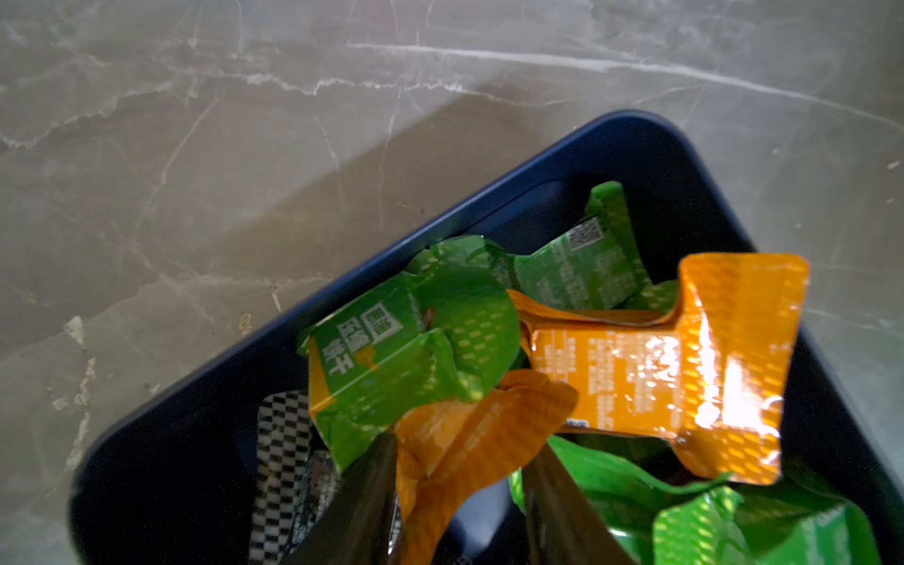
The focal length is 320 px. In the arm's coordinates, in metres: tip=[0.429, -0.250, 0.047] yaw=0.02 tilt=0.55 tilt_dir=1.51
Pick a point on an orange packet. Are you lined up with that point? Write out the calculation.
Orange packet: pixel (489, 415)
Where the gripper would land: (454, 452)
Offset right in the image ≈ 0.010 m
Offset up in the image ≈ 0.013 m
Image right, in the arm's axes = (cos(yaw), sin(yaw)) = (cos(0.02), sin(0.02)) = (1.000, 0.020)
Image up, in the arm's axes = (-sin(yaw), cos(yaw)) = (-0.020, 1.000)
Move = offset right × image right + offset up × image up = 0.010 × (1.000, 0.020) + 0.013 × (-0.020, 1.000) = (0.010, 0.013) m
Target = tip + move = (0.429, -0.250) + (0.010, 0.013) = (0.439, -0.237) m
Distance to move = √(0.010² + 0.013²) = 0.016 m
Lined up (within 0.02 m)? 0.016 < 0.02, so yes
